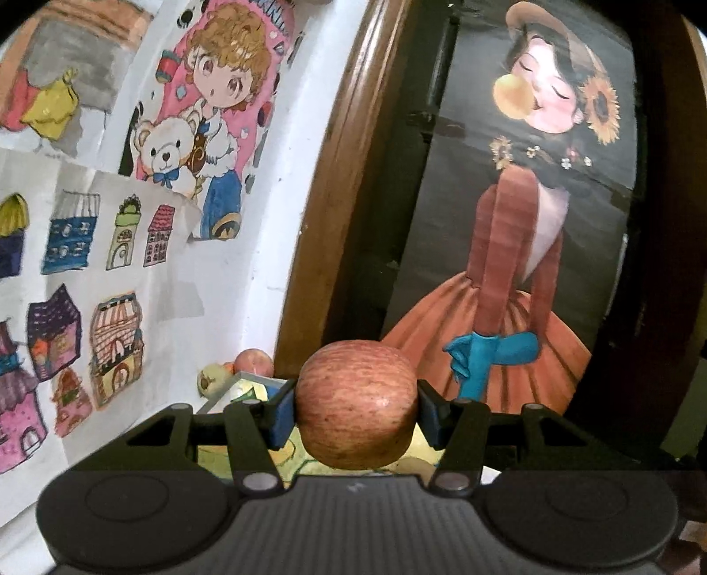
Taking 500 mm as the threshold, is the surface at (499, 341) beyond it from the camera? (yes/no)
yes
Depth reading at the surface at (199, 257) (millimeters)?
371 mm
the surface at (552, 341) or the surface at (217, 112) nearer to camera
the surface at (217, 112)
How far does the surface at (346, 393) lie from the point of view of this shot (millimeters)?
120 mm
What's the camera depth reading for the surface at (282, 332) (millimeters)?
567 mm
How far is the surface at (533, 186) from me, looking through this camera (millimeters)?
675 mm
